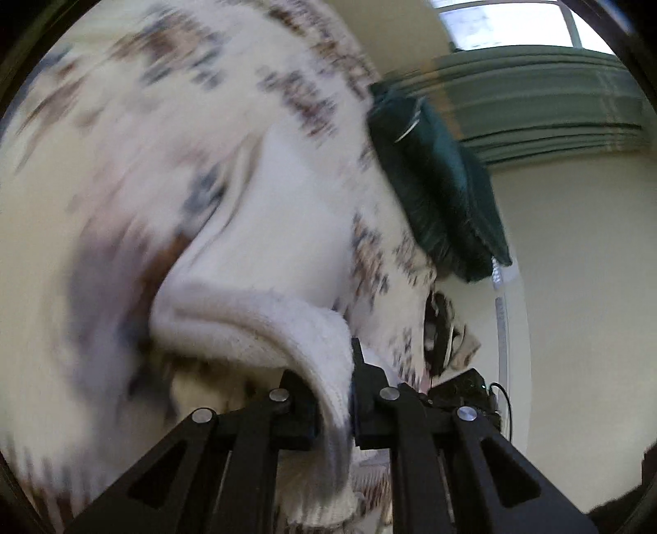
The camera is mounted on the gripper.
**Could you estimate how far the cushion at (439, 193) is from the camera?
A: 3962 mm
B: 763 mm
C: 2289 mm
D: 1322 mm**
B: 763 mm

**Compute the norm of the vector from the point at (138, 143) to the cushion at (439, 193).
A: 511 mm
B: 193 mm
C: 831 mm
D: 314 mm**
C: 831 mm

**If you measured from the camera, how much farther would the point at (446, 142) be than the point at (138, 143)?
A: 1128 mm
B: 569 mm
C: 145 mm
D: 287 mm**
B: 569 mm

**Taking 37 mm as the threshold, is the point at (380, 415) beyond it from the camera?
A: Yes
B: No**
A: Yes

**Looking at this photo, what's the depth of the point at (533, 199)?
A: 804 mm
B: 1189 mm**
B: 1189 mm

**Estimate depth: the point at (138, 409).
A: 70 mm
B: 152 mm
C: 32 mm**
B: 152 mm

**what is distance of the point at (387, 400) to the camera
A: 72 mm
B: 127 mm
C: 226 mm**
A: 72 mm

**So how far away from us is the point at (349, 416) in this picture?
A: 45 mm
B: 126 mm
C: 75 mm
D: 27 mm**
C: 75 mm

